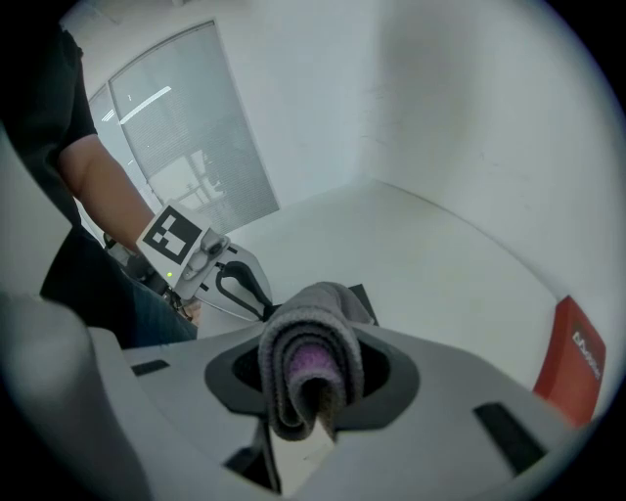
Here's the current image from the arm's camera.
How far does the point at (369, 150) lie from the point of view of this shot? In centimetres, please.
Approximately 42.8 centimeters.
How far is the point at (383, 254) located from the point at (426, 168)? In centimetres, please.
26.0 centimeters
What's the range from the camera to the point at (268, 226)? In centimetres, please.
About 41.5 centimeters from the camera.
The point at (246, 291) is it farther from camera than the point at (265, 185)? Return a boolean.
False
In three-dimensional space, how far apart are the point at (369, 150) and the point at (372, 140)? In centimetres, please.
I get 3.8 centimeters.
